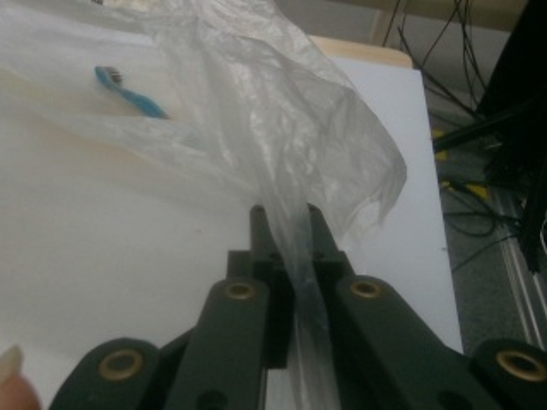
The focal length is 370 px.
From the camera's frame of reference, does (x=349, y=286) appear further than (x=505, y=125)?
No

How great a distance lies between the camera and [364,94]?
0.372 m

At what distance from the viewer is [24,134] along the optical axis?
28.1 centimetres

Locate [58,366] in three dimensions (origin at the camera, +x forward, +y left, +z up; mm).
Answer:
(176, 106, -80)

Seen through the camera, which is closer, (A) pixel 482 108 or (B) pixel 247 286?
(B) pixel 247 286

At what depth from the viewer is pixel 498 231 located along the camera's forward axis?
121.9cm

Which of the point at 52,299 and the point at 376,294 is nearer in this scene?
the point at 376,294

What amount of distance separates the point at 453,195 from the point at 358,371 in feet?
4.438

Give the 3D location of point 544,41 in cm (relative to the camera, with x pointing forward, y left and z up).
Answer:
(109.4, -76.1, 46.0)

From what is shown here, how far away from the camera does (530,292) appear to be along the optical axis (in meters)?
1.090

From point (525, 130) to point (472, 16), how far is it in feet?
1.666

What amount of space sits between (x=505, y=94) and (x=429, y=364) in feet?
4.743

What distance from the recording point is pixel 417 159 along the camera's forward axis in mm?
318

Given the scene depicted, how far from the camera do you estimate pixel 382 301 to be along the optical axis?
2.70 inches

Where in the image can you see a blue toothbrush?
[129, 93]

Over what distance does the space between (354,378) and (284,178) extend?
0.239ft

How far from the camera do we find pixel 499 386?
0.053m

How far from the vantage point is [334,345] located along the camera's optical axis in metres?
0.073
